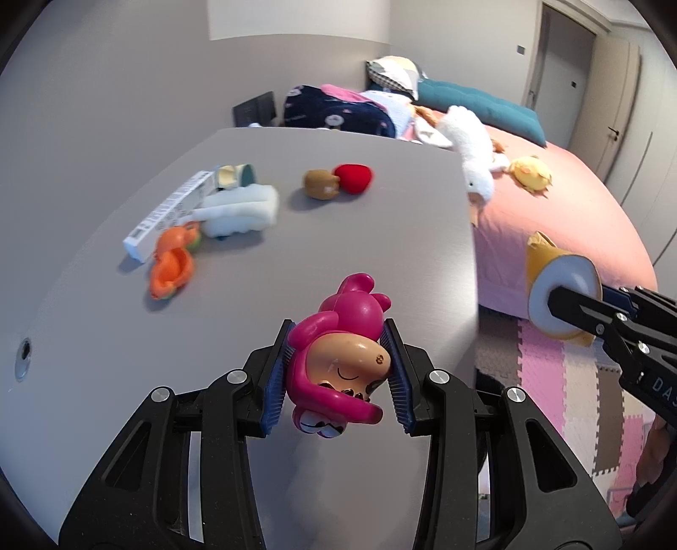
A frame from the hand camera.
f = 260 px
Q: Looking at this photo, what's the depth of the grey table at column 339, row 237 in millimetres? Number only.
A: 245
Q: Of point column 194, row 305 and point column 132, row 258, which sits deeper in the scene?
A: point column 132, row 258
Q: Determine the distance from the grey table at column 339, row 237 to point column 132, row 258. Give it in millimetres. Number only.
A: 236
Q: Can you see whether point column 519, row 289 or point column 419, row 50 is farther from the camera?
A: point column 419, row 50
